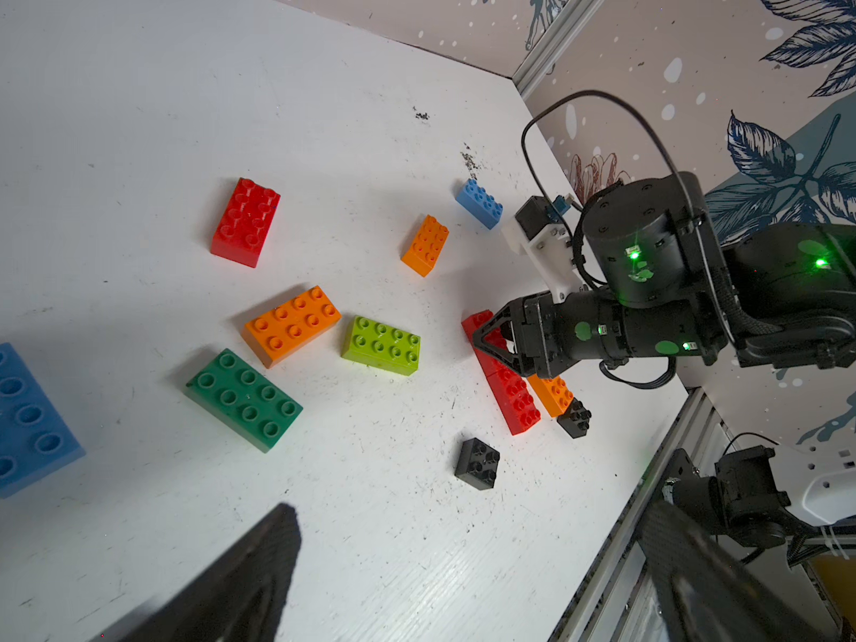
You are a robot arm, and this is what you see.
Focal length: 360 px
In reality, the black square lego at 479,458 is 3.6 centimetres wide.
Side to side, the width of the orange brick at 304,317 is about 3.3 centimetres.
